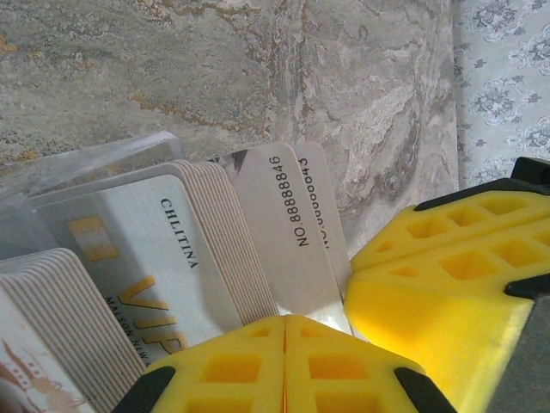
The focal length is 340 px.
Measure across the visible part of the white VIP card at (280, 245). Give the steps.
Real size ~ 1.7 cm
Endpoints: (258, 255), (318, 229)
Apparent size = sqrt((318 - 258)**2 + (255 - 229)**2) = 65 px
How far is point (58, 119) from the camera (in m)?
0.12
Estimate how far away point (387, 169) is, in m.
0.31
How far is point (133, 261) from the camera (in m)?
0.08
